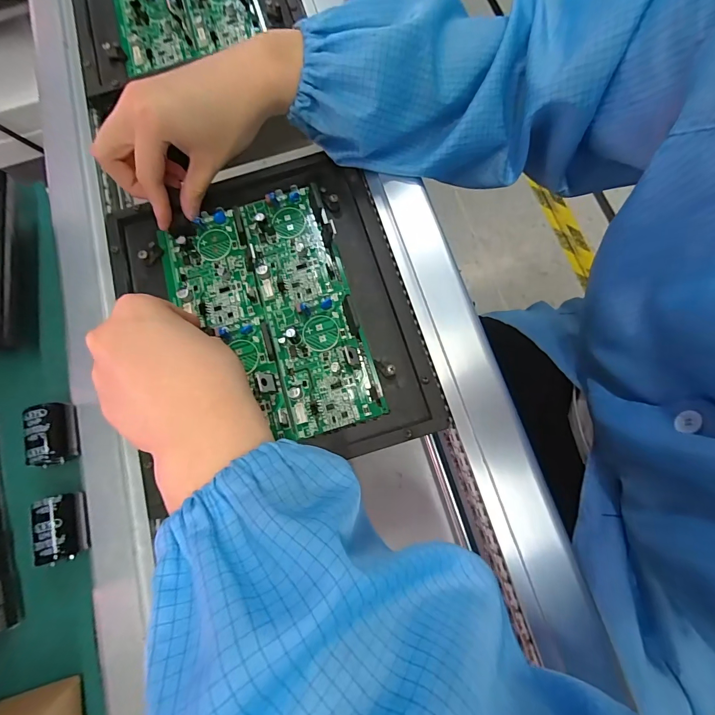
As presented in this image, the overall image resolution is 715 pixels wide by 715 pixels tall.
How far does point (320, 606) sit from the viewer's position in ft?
0.367

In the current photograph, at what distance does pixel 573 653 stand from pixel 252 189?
1.426 ft

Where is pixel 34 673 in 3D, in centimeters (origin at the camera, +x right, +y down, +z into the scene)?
(-21.7, 21.2, 24.7)

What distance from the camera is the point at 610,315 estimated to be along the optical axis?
33.1cm

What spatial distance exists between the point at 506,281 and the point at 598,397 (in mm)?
817

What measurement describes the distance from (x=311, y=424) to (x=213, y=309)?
13.1cm

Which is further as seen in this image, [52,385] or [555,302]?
[555,302]

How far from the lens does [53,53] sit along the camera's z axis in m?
0.396

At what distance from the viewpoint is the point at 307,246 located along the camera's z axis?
1.057 feet

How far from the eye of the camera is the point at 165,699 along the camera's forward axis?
10.8 centimetres

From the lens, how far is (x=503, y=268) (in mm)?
1112

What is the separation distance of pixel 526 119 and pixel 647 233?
0.128 metres

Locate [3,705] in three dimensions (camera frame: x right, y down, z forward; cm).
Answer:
(-22.3, 21.9, 23.2)

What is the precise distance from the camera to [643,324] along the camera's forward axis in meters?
0.304

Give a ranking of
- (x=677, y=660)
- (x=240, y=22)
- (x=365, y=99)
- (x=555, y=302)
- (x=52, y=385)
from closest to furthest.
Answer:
(x=365, y=99) → (x=52, y=385) → (x=677, y=660) → (x=240, y=22) → (x=555, y=302)

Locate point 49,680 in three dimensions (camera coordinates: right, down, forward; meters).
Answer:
(-0.207, 0.217, 0.247)

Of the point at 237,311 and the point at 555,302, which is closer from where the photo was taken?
the point at 237,311

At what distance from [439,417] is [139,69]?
0.460 m

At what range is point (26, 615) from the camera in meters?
0.256

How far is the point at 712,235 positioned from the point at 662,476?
17.4 cm

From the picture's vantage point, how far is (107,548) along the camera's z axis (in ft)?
0.888

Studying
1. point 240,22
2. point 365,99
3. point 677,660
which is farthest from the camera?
point 240,22

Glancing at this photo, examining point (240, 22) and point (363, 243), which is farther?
point (240, 22)
